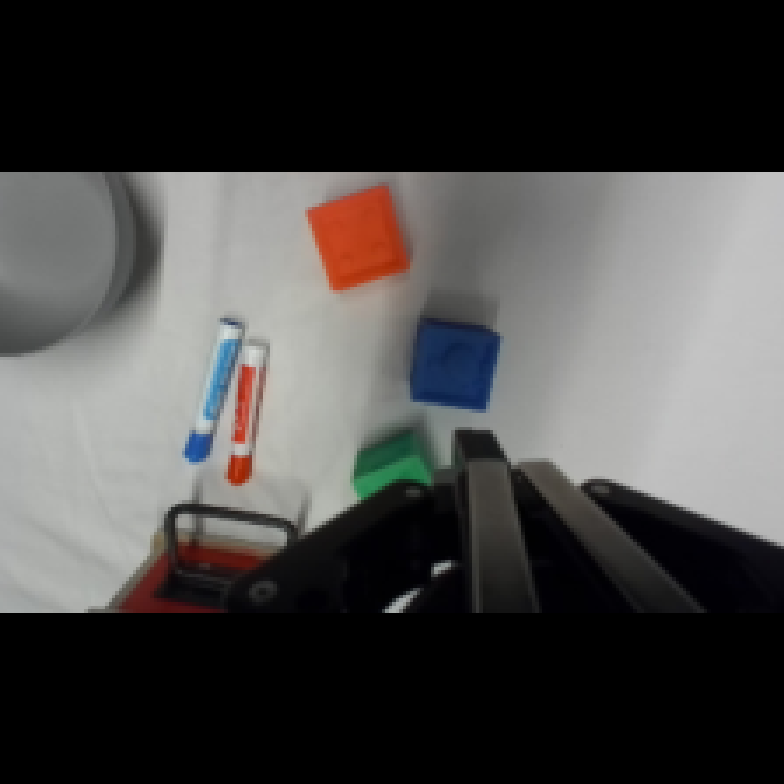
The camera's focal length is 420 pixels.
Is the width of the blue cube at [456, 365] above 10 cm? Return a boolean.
False
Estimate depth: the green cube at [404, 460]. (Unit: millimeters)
305
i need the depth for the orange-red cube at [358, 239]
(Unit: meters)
0.271
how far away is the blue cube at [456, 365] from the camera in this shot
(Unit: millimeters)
284
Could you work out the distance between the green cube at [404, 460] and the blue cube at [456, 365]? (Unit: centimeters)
7.8
